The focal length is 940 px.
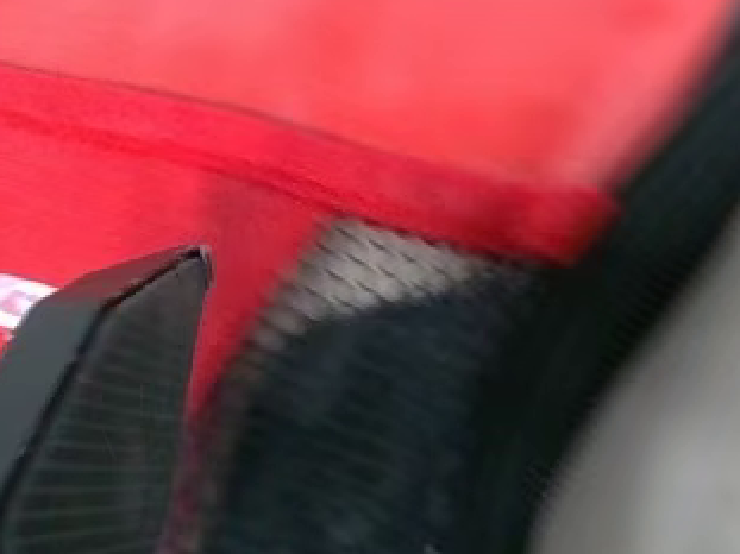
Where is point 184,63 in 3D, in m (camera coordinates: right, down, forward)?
(-0.031, -0.036, 0.157)

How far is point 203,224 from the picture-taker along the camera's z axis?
14.2 cm

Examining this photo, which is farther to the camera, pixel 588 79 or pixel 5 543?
pixel 588 79

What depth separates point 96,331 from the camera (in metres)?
0.076

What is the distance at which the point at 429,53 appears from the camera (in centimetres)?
13.9

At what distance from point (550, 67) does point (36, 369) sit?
8.7 centimetres

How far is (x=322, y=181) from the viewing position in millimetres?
136

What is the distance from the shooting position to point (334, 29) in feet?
0.482

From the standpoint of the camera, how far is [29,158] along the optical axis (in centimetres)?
15.7

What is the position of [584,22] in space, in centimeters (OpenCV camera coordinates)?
(3.1, -3.7, 13.1)

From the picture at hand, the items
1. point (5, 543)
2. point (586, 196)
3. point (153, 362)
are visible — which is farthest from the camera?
point (586, 196)

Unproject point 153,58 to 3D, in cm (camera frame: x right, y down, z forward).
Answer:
(-3.7, -3.8, 16.0)

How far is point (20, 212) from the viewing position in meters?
0.156

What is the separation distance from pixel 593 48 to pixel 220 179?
0.059 meters

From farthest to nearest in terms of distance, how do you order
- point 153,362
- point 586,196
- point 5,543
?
point 586,196 → point 153,362 → point 5,543

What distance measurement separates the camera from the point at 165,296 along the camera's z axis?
0.092 metres

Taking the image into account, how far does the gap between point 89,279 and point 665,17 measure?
86 millimetres

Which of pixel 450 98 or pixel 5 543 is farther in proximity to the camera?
pixel 450 98

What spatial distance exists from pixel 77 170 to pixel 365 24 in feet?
0.170

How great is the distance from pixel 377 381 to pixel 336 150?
0.034m

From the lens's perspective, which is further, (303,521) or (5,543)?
(303,521)

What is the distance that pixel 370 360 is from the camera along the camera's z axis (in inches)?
5.11

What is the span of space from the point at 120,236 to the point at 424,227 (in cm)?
4.9
